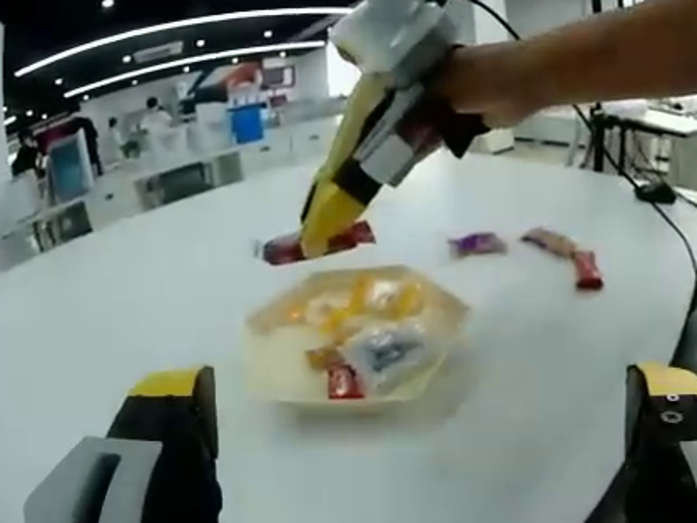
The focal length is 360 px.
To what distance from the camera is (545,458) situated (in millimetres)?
186

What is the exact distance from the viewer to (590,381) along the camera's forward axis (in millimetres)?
228

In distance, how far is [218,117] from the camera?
91.06 inches

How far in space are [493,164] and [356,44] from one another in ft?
2.562

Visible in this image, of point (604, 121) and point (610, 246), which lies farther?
point (604, 121)

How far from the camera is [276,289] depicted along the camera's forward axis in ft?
1.533

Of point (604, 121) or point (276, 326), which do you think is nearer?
point (276, 326)

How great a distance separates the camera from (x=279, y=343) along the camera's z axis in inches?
13.89

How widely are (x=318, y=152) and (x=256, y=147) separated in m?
0.496

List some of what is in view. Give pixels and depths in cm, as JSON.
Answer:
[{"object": "bowl", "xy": [356, 338], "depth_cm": 33.1}, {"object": "white table", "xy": [537, 465], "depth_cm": 18.5}]

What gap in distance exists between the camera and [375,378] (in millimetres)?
278

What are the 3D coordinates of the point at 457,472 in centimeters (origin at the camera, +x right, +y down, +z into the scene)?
(6.4, 14.5, 20.0)

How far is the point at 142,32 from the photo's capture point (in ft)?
12.232

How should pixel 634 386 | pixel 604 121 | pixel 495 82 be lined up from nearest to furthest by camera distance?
1. pixel 634 386
2. pixel 495 82
3. pixel 604 121

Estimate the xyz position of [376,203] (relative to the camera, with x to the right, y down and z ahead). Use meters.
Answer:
(0.058, -0.121, 0.724)

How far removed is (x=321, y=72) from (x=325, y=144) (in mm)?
3473

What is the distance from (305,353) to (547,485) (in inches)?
9.26

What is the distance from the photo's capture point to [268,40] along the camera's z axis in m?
5.657
